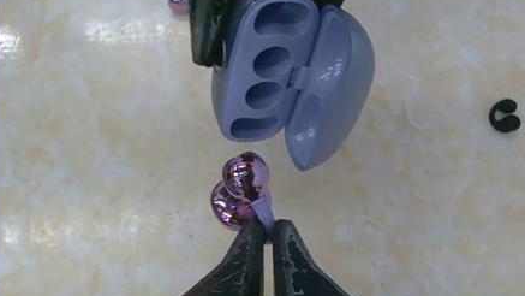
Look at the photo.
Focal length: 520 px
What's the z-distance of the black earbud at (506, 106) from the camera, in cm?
41.0 cm

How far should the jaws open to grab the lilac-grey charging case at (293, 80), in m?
0.049 m

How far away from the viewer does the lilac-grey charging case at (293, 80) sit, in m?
0.180 m

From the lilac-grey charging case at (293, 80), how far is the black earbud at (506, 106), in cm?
28.8 cm

